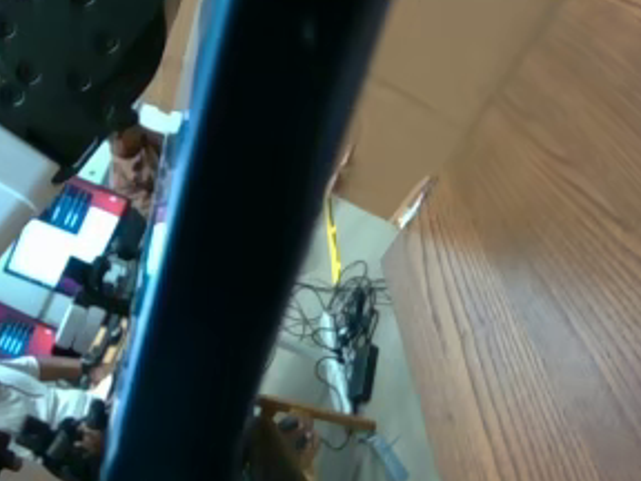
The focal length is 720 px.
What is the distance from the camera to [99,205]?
277.8 centimetres

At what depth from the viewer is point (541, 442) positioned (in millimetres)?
559

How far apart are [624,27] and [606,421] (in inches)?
13.96

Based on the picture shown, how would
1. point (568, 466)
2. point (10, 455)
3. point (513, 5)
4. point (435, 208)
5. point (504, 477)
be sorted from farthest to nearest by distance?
point (435, 208) > point (513, 5) > point (504, 477) > point (568, 466) > point (10, 455)

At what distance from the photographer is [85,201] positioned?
276.4 cm

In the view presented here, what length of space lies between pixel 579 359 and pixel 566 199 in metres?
0.152

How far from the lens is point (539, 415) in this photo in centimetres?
57.2

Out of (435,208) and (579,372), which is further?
(435,208)

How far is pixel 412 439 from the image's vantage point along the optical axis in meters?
2.116

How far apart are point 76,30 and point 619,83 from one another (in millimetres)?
568

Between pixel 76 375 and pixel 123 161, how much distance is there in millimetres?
1423

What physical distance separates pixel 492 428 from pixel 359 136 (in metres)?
0.392

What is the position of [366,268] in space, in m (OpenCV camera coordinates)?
(0.158, 0.097, 2.699)

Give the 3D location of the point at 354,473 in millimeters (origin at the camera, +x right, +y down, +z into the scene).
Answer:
(98, 717, 2322)

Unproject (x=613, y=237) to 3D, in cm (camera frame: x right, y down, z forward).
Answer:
(21.9, -0.4, 57.4)

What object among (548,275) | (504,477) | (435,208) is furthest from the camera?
(435,208)

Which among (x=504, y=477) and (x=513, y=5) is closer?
(x=504, y=477)

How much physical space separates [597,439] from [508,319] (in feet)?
0.495

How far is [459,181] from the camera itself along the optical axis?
82.8 centimetres

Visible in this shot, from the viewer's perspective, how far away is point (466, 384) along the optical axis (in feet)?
2.192

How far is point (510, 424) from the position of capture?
0.595 meters

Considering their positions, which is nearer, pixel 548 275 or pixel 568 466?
pixel 568 466

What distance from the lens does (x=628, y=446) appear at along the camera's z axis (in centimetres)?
49.1
